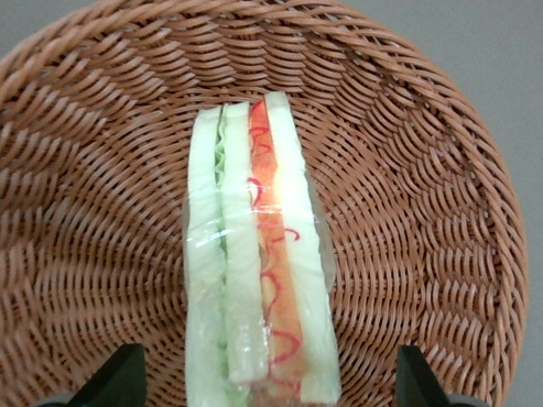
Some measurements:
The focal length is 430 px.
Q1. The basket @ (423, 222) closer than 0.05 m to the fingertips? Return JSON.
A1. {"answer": false}

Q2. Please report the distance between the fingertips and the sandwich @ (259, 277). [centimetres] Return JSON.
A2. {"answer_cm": 3.4}

